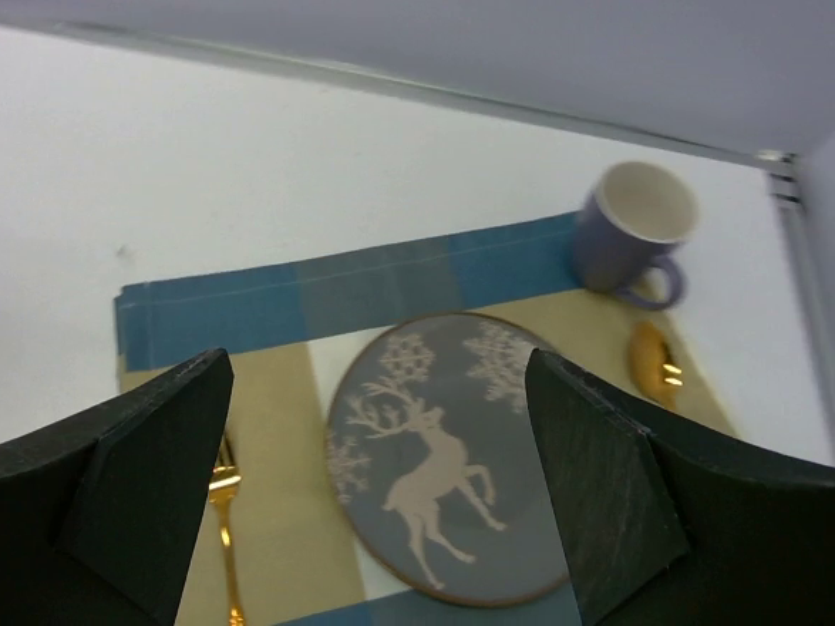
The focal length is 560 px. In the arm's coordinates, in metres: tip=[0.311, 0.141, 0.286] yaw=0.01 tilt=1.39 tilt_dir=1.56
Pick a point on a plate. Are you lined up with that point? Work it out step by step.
Plate: at (431, 454)
Going straight down, the gripper lands at: (350, 517)
Gap right in the picture ≈ 0.059 m
Gap up in the picture ≈ 0.045 m
Picture right, in the arm's axes = (cos(yaw), sin(yaw)) = (cos(0.01), sin(0.01)) = (1.000, 0.010)
Picture up, in the arm's axes = (-sin(yaw), cos(yaw)) = (-0.010, 1.000)
Move = gap right · picture right + gap up · picture up = 0.059 · (1.000, 0.010) + 0.045 · (-0.010, 1.000) = (0.059, 0.046) m
Target = tip + move = (0.311, 0.141) + (0.059, 0.046) = (0.370, 0.187) m
Length of the move = √(0.059² + 0.046²) = 0.075 m
Lined up (within 0.02 m)? 0.075 ≥ 0.02, so no
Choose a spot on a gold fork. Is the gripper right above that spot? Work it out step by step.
Gold fork: at (226, 475)
Going straight down, the gripper lands at: (350, 517)
Gap right in the picture ≈ -0.089 m
Gap up in the picture ≈ 0.028 m
Picture right, in the arm's axes = (cos(yaw), sin(yaw)) = (cos(0.01), sin(0.01)) = (1.000, 0.010)
Picture up, in the arm's axes = (-sin(yaw), cos(yaw)) = (-0.010, 1.000)
Move = gap right · picture right + gap up · picture up = -0.089 · (1.000, 0.010) + 0.028 · (-0.010, 1.000) = (-0.089, 0.027) m
Target = tip + move = (0.311, 0.141) + (-0.089, 0.027) = (0.222, 0.168) m
Length of the move = √((-0.089)² + 0.027²) = 0.093 m
Lined up (within 0.02 m)? 0.093 ≥ 0.02, so no
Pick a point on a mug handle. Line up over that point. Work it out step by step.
Mug handle: at (662, 262)
Going straight down, the gripper lands at: (350, 517)
Gap right in the picture ≈ 0.233 m
Gap up in the picture ≈ 0.174 m
Picture right, in the arm's axes = (cos(yaw), sin(yaw)) = (cos(0.01), sin(0.01)) = (1.000, 0.010)
Picture up, in the arm's axes = (-sin(yaw), cos(yaw)) = (-0.010, 1.000)
Move = gap right · picture right + gap up · picture up = 0.233 · (1.000, 0.010) + 0.174 · (-0.010, 1.000) = (0.231, 0.176) m
Target = tip + move = (0.311, 0.141) + (0.231, 0.176) = (0.542, 0.317) m
Length of the move = √(0.231² + 0.176²) = 0.290 m
Already lined up (within 0.02 m)? 0.290 ≥ 0.02, so no
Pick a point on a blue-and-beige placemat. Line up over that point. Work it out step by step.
Blue-and-beige placemat: at (292, 323)
Going straight down, the gripper lands at: (350, 517)
Gap right in the picture ≈ -0.051 m
Gap up in the picture ≈ 0.152 m
Picture right, in the arm's axes = (cos(yaw), sin(yaw)) = (cos(0.01), sin(0.01)) = (1.000, 0.010)
Picture up, in the arm's axes = (-sin(yaw), cos(yaw)) = (-0.010, 1.000)
Move = gap right · picture right + gap up · picture up = -0.051 · (1.000, 0.010) + 0.152 · (-0.010, 1.000) = (-0.053, 0.151) m
Target = tip + move = (0.311, 0.141) + (-0.053, 0.151) = (0.258, 0.292) m
Length of the move = √((-0.053)² + 0.151²) = 0.160 m
Already lined up (within 0.02 m)? 0.160 ≥ 0.02, so no
